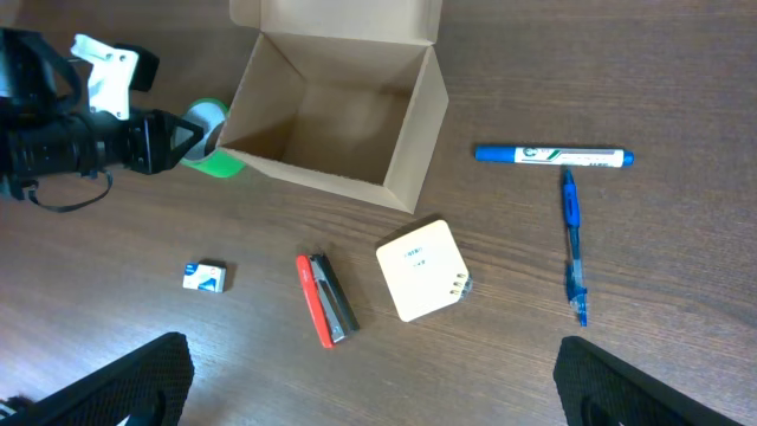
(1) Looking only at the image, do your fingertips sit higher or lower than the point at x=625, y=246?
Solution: Lower
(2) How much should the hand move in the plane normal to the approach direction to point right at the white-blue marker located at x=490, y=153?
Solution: Right by 4.5 in, then down by 1.4 in
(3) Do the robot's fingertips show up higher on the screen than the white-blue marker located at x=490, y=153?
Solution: No
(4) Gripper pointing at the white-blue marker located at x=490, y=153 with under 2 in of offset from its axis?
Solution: No
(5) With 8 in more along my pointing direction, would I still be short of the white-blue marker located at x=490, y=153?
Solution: Yes
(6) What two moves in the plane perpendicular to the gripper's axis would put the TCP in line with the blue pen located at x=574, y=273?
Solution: Right by 7.0 in, then down by 4.8 in
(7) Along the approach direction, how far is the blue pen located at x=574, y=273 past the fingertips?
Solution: 8.7 in
